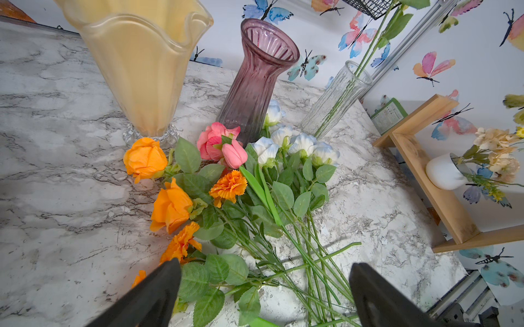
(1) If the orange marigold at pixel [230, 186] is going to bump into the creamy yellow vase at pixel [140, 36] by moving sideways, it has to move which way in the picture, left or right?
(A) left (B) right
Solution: A
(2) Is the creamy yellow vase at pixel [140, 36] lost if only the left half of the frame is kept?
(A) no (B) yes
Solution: A
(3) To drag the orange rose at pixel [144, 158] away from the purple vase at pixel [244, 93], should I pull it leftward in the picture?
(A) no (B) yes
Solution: B
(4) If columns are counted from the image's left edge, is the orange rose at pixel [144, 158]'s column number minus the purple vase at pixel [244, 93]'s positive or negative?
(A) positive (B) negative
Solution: B
